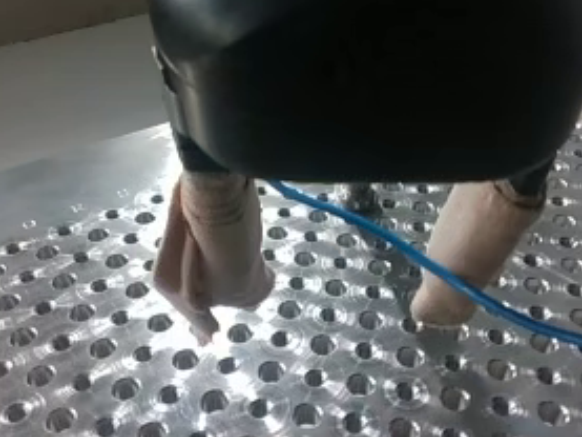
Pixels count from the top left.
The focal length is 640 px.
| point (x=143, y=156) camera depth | 310 millimeters |
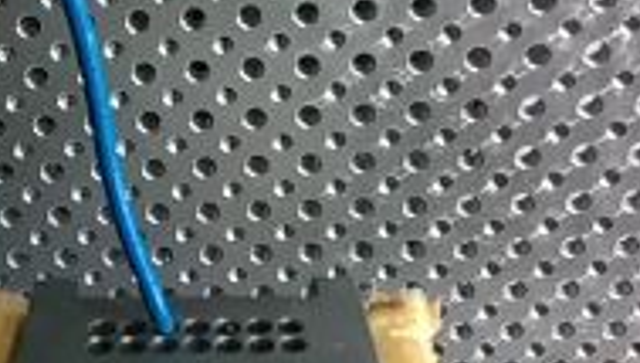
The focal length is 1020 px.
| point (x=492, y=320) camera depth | 428 millimeters |
